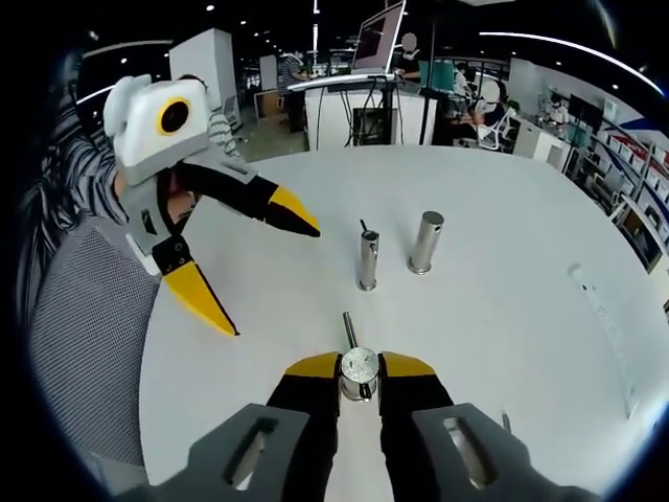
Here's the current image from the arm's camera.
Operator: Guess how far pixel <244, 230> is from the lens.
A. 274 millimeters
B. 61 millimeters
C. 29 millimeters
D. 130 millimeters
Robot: A
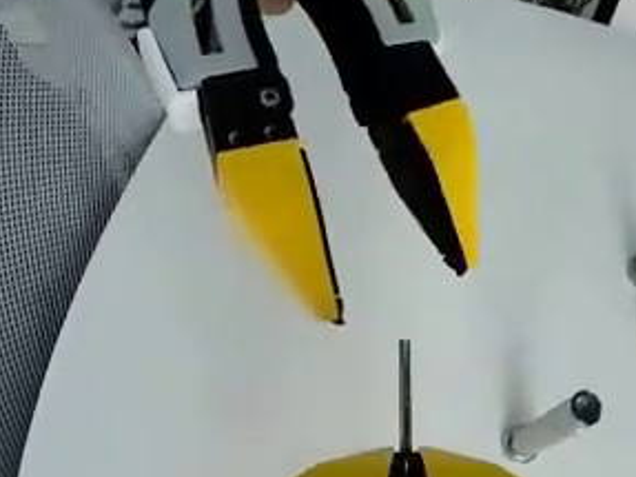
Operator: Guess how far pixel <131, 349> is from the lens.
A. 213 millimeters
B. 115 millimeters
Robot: A
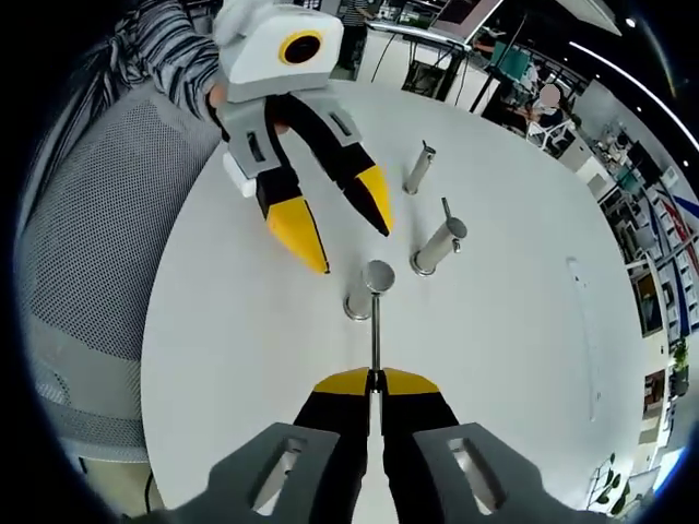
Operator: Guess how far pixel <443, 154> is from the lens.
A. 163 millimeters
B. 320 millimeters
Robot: B
